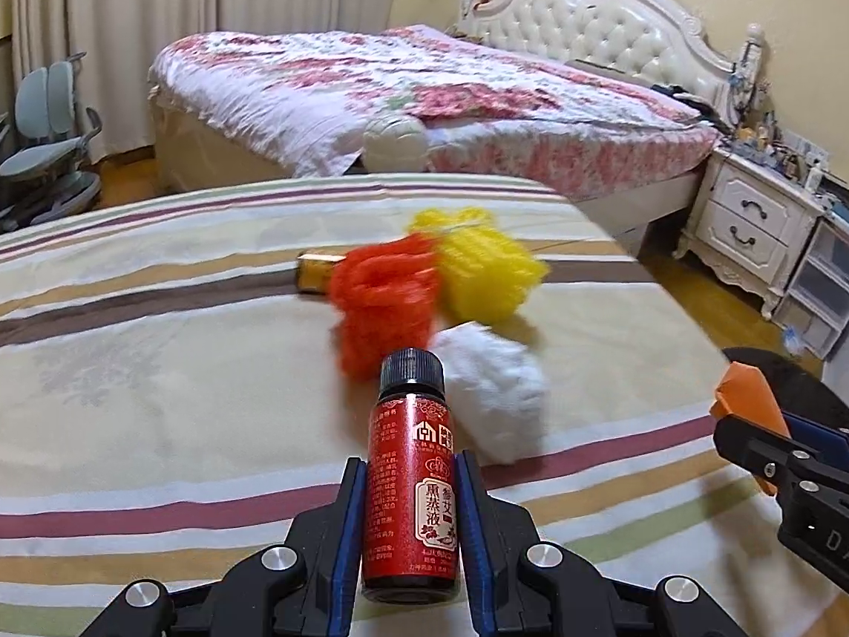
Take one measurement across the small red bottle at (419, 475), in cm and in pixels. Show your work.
Real size ≈ 2.1 cm
Opposite edges: (367, 474), (452, 477)
Size in the image = sqrt((452 - 367)^2 + (477 - 474)^2) = 85 px
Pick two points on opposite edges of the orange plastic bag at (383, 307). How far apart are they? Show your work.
Real size ≈ 3.5 cm
Opposite edges: (344, 314), (435, 299)
Size in the image = sqrt((435 - 344)^2 + (314 - 299)^2) = 92 px
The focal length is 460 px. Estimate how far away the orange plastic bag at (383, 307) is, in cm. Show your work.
Distance = focal length * real size / size in the image = 460 * 3.5 / 92 = 17.5 cm
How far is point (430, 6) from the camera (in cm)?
255.1
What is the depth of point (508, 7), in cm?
210.5
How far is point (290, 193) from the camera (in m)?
0.360
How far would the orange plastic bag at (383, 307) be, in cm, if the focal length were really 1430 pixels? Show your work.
Distance = focal length * real size / size in the image = 1430 * 3.5 / 92 = 54.4 cm
